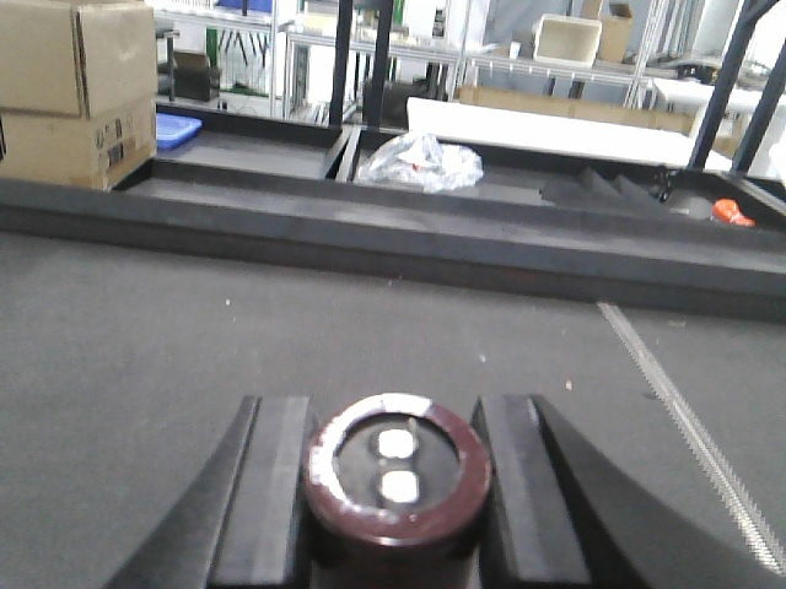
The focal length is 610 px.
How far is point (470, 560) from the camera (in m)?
0.090
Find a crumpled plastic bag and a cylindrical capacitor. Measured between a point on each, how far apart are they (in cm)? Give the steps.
Crumpled plastic bag: pixel (420, 161), depth ≈ 147.0 cm
Cylindrical capacitor: pixel (396, 471), depth ≈ 8.9 cm
Difference across the image ≈ 31.6 cm
Depth difference = 147.0 - 8.9 = 138.1 cm
Distance = sqrt(difference across the image^2 + depth difference^2) = sqrt(31.6^2 + 138.1^2) = 141.7 cm
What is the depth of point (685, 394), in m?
0.655
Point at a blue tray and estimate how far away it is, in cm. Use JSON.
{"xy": [178, 129], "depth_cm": 159.6}
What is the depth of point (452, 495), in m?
0.086
